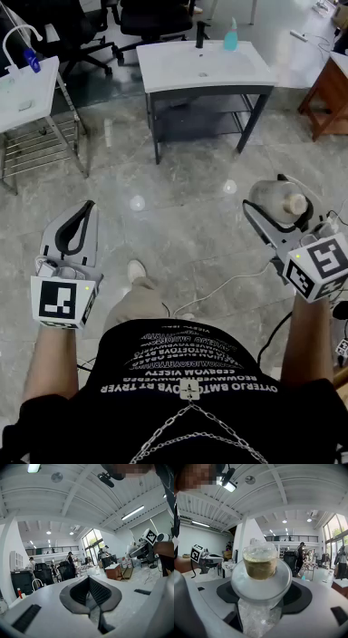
The camera sees point (252,535) at a depth of 3.55 m.
Between point (238,524) and point (290,528), the more distant from the lens is point (290,528).
Checking point (243,508) against point (298,512), the farther from the camera turns out to be point (298,512).
